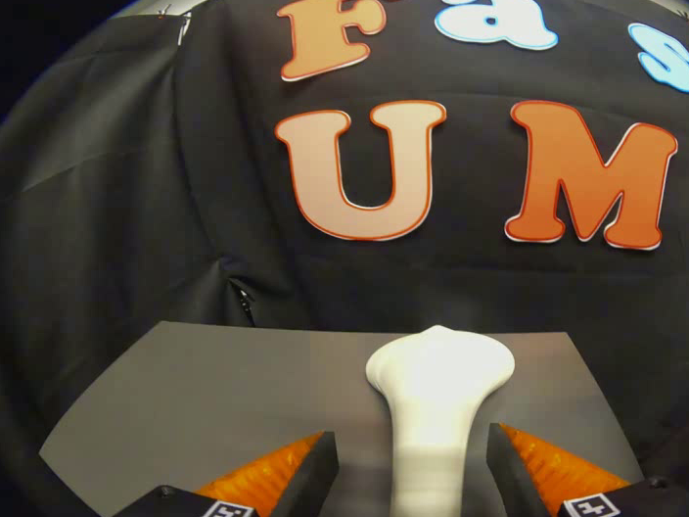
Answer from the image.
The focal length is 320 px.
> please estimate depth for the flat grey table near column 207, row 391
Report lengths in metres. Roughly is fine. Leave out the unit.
0.25
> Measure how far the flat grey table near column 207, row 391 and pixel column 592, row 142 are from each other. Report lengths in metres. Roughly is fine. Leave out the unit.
0.69
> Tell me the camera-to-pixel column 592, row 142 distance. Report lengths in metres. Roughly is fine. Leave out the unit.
0.41
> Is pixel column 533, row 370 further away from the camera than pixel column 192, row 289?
nope
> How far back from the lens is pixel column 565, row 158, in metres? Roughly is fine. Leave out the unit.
0.44
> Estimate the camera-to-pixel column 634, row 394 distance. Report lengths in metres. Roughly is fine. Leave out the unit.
0.48
